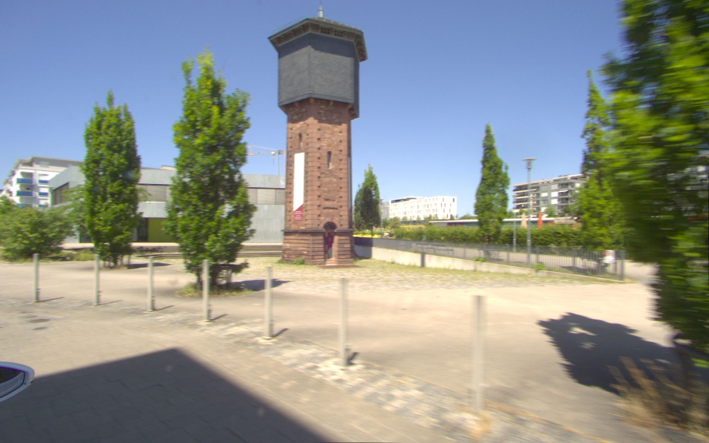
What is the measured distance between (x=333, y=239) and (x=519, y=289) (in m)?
20.0

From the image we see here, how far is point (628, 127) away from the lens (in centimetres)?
283

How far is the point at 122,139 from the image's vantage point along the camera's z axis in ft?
47.6

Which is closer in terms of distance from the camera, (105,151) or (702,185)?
(702,185)

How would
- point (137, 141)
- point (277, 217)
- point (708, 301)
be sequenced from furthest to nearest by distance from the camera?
1. point (277, 217)
2. point (137, 141)
3. point (708, 301)

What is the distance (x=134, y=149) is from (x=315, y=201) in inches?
545

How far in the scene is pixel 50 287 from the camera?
30.0ft

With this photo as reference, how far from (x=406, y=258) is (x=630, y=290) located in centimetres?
1721

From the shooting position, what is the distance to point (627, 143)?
9.06 feet

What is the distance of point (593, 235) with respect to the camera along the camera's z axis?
12687 mm

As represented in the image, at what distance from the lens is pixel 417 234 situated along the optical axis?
5958 centimetres

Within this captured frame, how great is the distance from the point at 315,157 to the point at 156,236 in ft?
102

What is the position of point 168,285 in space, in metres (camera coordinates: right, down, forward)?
(-4.99, 1.48, 9.71)

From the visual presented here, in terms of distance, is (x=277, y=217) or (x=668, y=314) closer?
(x=668, y=314)

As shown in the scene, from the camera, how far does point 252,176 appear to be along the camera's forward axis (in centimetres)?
4543

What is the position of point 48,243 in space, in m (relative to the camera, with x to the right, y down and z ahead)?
(-15.63, 0.76, 18.48)

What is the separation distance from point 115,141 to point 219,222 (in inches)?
373

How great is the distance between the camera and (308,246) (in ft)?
89.8

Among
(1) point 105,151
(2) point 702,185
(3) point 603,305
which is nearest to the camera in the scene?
(2) point 702,185

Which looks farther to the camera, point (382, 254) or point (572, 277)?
point (382, 254)

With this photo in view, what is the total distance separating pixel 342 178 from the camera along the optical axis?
28.5 meters

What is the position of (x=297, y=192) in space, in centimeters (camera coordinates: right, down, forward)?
(-452, -269, 2853)

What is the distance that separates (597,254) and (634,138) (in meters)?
11.9
